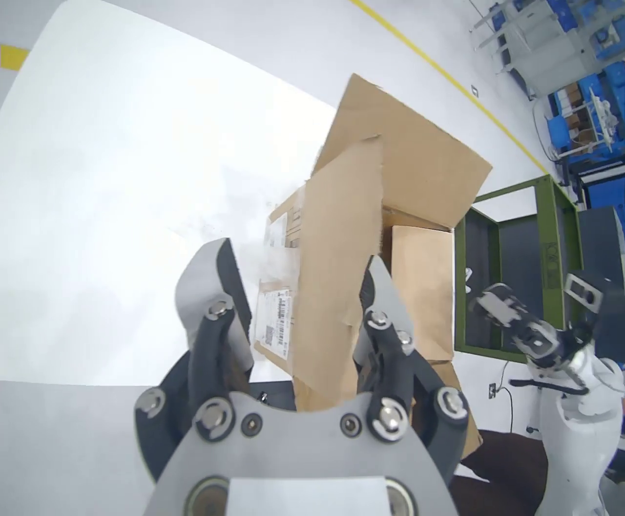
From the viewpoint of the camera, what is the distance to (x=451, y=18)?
2.292 meters

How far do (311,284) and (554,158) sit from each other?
18.752 ft

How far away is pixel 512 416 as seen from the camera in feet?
6.551

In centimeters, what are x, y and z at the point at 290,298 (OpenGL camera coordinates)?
(-1.6, -4.7, -28.5)

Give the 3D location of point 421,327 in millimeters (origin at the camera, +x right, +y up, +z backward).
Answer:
(198, -114, -389)

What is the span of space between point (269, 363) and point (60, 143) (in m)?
0.456

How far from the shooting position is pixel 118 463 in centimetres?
29.1

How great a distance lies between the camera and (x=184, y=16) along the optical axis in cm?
98.1

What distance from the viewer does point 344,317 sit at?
7.61 inches

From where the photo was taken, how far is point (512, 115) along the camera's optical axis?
2795 mm

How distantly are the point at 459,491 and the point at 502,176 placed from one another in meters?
2.920

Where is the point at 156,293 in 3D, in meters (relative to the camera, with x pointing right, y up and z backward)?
(-0.217, -0.049, -0.336)

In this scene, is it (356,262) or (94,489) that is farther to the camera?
(94,489)

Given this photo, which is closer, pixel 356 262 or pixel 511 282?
pixel 356 262

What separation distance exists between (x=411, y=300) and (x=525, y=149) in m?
4.025

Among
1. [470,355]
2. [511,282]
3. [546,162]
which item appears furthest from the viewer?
[546,162]

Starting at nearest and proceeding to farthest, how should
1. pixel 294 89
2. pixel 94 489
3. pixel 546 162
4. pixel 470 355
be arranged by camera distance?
pixel 94 489, pixel 294 89, pixel 470 355, pixel 546 162

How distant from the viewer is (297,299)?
269 mm

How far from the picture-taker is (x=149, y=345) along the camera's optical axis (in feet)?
1.068

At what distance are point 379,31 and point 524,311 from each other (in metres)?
2.250

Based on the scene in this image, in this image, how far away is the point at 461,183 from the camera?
355mm

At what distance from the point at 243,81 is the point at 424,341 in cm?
57.6

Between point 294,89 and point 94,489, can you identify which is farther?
point 294,89
